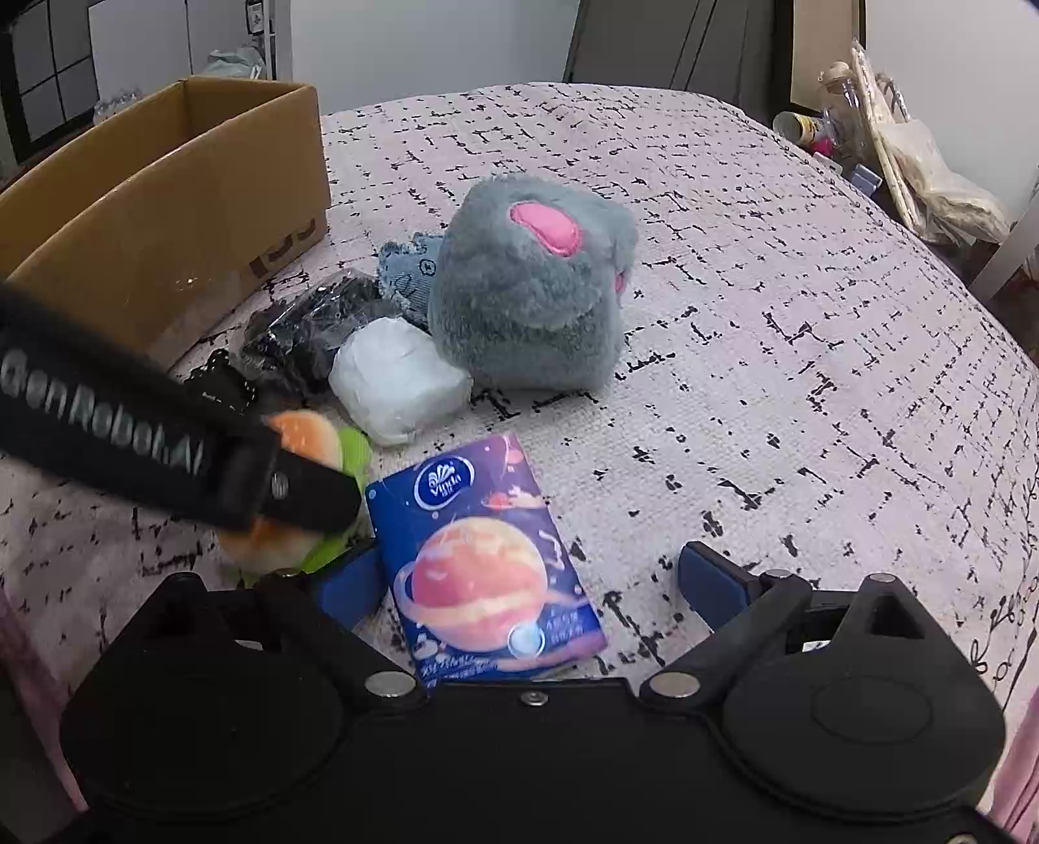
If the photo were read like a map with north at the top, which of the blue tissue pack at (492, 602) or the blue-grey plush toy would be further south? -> the blue tissue pack
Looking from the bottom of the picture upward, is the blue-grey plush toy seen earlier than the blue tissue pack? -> no
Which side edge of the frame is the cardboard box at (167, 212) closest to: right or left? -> left
